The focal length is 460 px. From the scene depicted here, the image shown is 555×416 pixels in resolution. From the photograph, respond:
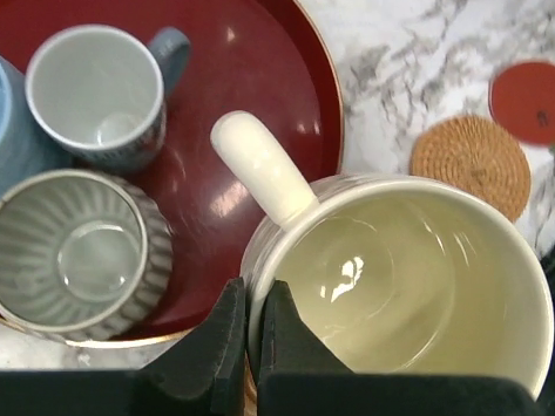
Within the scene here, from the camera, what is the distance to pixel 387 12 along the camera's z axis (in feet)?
1.26

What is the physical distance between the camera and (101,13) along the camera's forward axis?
0.35m

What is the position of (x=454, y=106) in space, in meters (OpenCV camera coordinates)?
(0.144, -0.082, 0.375)

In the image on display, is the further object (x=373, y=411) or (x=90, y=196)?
(x=90, y=196)

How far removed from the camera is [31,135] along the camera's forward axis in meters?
0.26

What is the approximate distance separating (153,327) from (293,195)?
20.6 centimetres

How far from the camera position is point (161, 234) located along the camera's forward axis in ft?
0.86

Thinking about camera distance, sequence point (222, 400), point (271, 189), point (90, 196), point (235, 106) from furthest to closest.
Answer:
point (235, 106) → point (90, 196) → point (271, 189) → point (222, 400)

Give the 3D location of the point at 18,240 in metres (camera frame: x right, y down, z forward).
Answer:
(-0.150, 0.019, 0.265)

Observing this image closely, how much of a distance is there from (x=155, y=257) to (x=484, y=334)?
0.17m

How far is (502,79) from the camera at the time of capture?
0.38 meters

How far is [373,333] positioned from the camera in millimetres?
187

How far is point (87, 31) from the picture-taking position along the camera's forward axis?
25.0 centimetres

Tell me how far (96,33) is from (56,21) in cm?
11.8

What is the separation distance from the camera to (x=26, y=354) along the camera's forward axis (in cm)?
29.8

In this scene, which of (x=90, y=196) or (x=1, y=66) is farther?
(x=90, y=196)

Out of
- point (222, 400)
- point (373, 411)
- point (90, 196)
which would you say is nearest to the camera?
point (373, 411)

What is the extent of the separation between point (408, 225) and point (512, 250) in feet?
0.14

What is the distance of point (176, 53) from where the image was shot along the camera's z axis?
28.1cm

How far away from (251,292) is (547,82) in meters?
0.37

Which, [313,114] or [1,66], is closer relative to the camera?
[1,66]

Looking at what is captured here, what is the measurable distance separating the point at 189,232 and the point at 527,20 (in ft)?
1.11

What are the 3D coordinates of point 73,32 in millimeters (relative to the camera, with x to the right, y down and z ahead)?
(-108, -93, 249)
